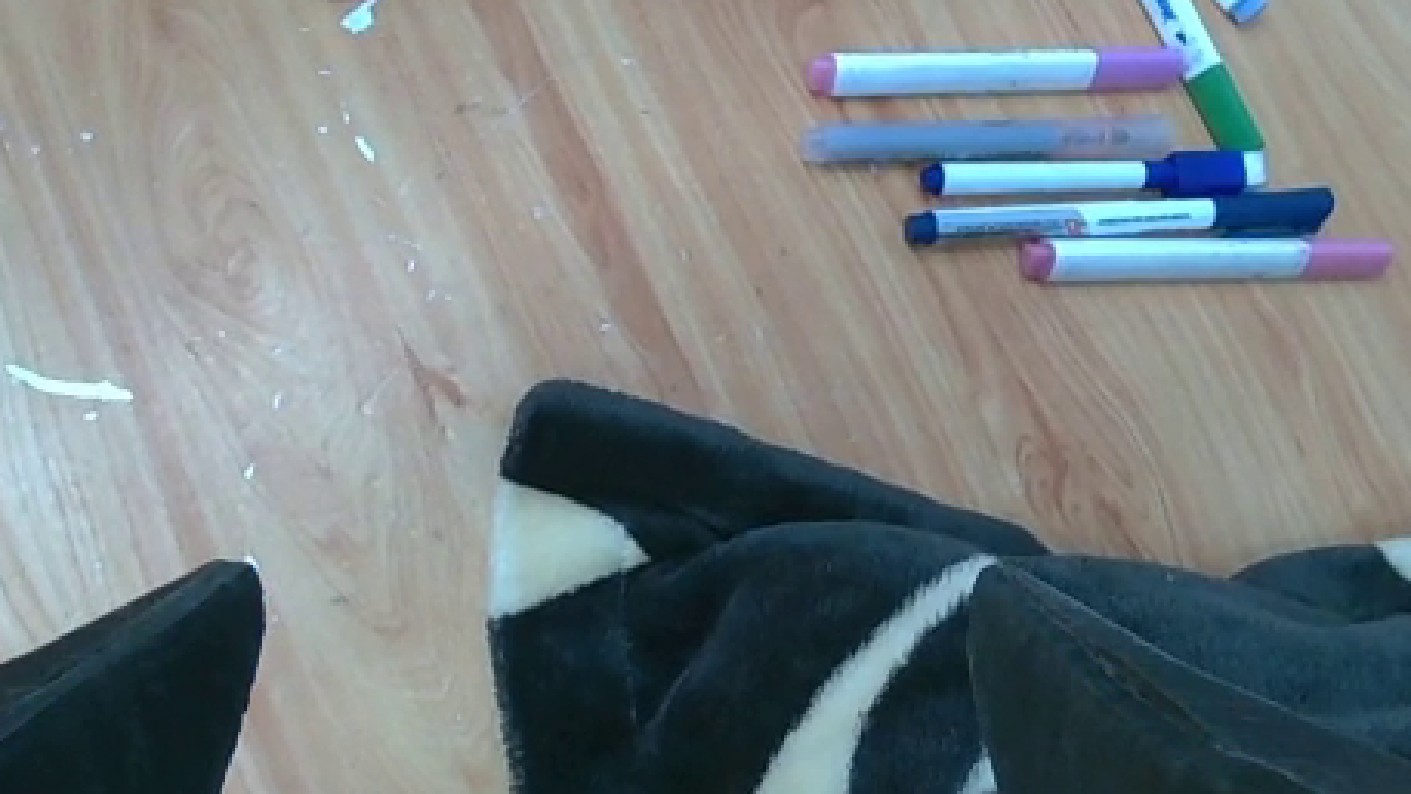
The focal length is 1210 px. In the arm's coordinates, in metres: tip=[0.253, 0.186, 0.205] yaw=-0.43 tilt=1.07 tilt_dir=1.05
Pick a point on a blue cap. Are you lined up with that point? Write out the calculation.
Blue cap: at (1298, 214)
Spot straight below the gripper: (529, 642)
Offset right in the image ≈ 0.239 m
Offset up in the image ≈ 0.135 m
Image right, in the arm's axes = (cos(yaw), sin(yaw)) = (cos(-0.43), sin(-0.43)) = (0.909, -0.417)
Image up, in the arm's axes = (-sin(yaw), cos(yaw)) = (0.417, 0.909)
Move = offset right × image right + offset up × image up = 0.239 × (0.909, -0.417) + 0.135 × (0.417, 0.909) = (0.274, 0.023) m
New position = tip + move = (0.253, 0.186) + (0.274, 0.023) = (0.527, 0.209) m
Length of the move = √(0.274² + 0.023²) = 0.275 m
Lined up (within 0.02 m)? 0.275 ≥ 0.02, so no
